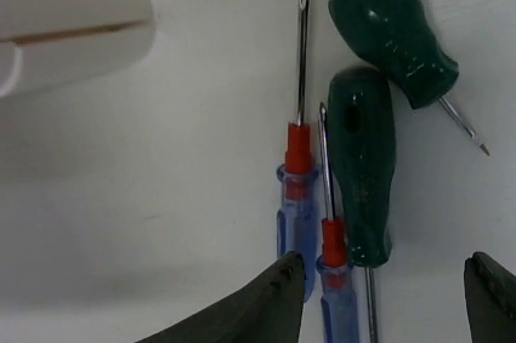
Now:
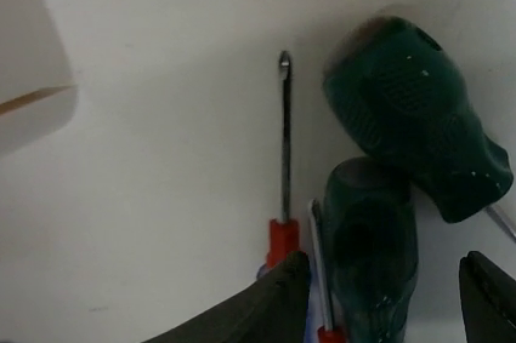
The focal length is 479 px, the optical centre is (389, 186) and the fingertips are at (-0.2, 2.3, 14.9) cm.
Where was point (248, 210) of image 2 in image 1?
[273, 117]
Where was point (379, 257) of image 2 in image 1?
[367, 144]
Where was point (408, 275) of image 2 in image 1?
[388, 159]
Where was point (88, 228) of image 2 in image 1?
[151, 143]
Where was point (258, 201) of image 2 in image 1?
[280, 109]
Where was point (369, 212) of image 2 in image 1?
[359, 108]
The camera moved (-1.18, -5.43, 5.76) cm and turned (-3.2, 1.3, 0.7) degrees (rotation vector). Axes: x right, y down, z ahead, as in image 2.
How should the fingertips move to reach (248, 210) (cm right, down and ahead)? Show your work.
Match in image 1: (273, 117)
Lens distortion: small
Corrected for the turn = (273, 117) rotated by (3.2, -1.3, -0.7) degrees = (259, 90)
Parallax in y = 90 - 210 = -120 px
Pixels from centre = 90 - 186 = -96 px
Depth = (focal length * move down - pixels from centre * move ahead) / parallax = (479 * (-5.43) - (-96) * 5.76) / (-120) = (-2600.97 - (-552.96)) / (-120) = -2048.01 / (-120) = 17.1 cm
Right of the camera = (x - centre x) * depth / focal length = (248 - 389) * 17.1 / 479 = -5.0 cm
Down from the camera = (y - centre y) * depth / focal length = (210 - 186) * 17.1 / 479 = 0.9 cm
Offset = (right, down, depth) - fingertips = (-5.0, 0.9, 17.1) - (-0.2, 2.3, 14.9) = (-4.8, -1.4, 2.2) cm
Between the fingers? no
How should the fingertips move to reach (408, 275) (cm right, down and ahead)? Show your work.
Match in image 1: (388, 159)
Lens distortion: small
Corrected for the turn = (388, 159) rotated by (3.2, -1.3, -0.7) degrees = (377, 132)
Parallax in y = 132 - 275 = -143 px
Pixels from centre = 132 - 186 = -54 px
Depth = (focal length * move down - pixels from centre * move ahead) / parallax = (479 * (-5.43) - (-54) * 5.76) / (-143) = (-2600.97 - (-311.04)) / (-143) = -2289.93 / (-143) = 16.0 cm
Right of the camera = (x - centre x) * depth / focal length = (408 - 389) * 16.0 / 479 = 0.6 cm
Down from the camera = (y - centre y) * depth / focal length = (275 - 186) * 16.0 / 479 = 3.0 cm
Offset = (right, down, depth) - fingertips = (0.6, 3.0, 16.0) - (-0.2, 2.3, 14.9) = (0.8, 0.7, 1.1) cm
Between the fingers? maybe
